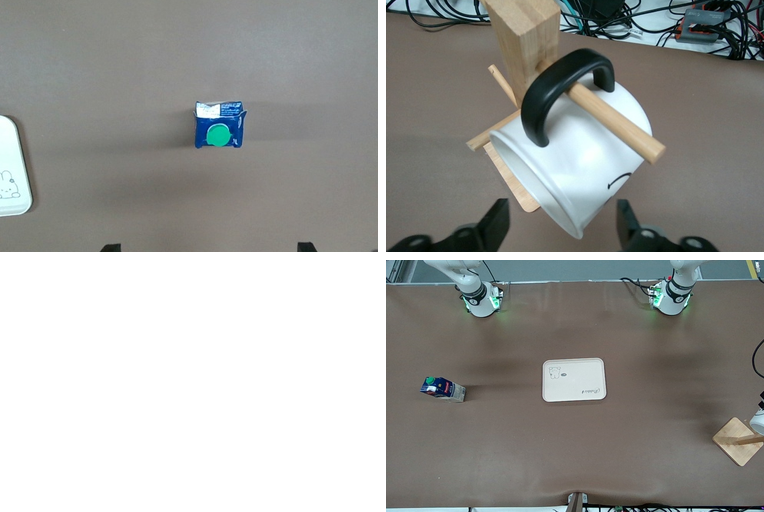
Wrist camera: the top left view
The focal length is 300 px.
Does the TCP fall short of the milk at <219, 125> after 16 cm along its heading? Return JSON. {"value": true}
